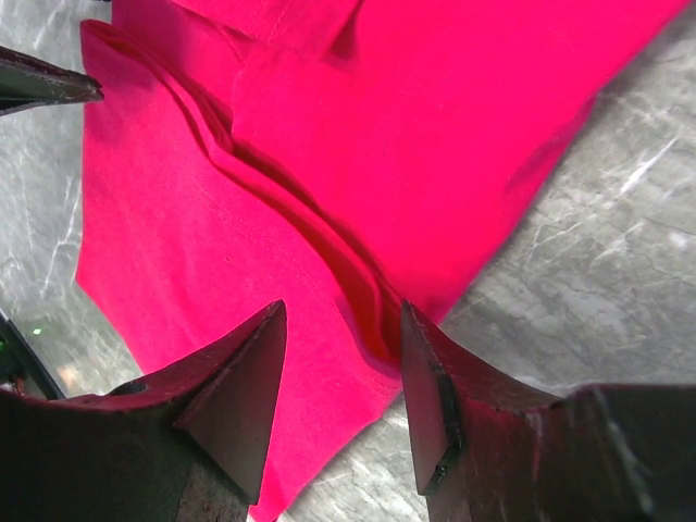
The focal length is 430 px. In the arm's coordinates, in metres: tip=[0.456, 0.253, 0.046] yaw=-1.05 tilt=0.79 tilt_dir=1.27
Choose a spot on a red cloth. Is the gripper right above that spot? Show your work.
Red cloth: pixel (334, 158)
Spot straight below the gripper: (362, 299)
Gap right in the picture ≈ -0.016 m
Gap up in the picture ≈ 0.051 m
Picture right, in the arm's axes = (cos(yaw), sin(yaw)) = (cos(-1.05), sin(-1.05)) = (0.498, -0.867)
Picture up, in the arm's axes = (-sin(yaw), cos(yaw)) = (0.867, 0.498)
Move = gap right * picture right + gap up * picture up = -0.016 * (0.498, -0.867) + 0.051 * (0.867, 0.498) = (0.036, 0.039) m
Goal = tip + move = (0.456, 0.253) + (0.036, 0.039) = (0.492, 0.292) m
Length of the move = sqrt(0.036^2 + 0.039^2) = 0.053 m
Lined up (within 0.02 m)? 0.053 >= 0.02, so no
